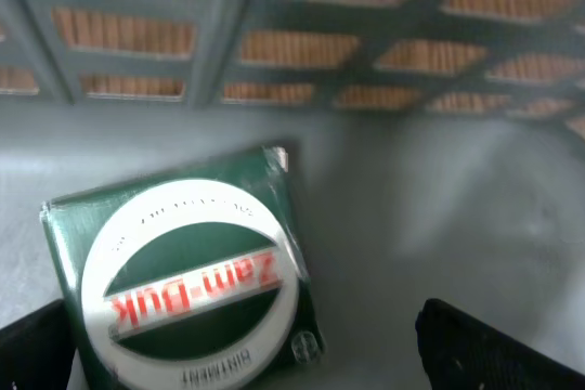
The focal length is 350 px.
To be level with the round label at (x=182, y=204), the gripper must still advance 0.011 m.
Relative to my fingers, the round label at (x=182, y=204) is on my left.
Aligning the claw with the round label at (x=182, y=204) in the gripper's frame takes 0.015 m to the left and 0.030 m up.
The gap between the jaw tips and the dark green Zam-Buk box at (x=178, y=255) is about 0.025 m.
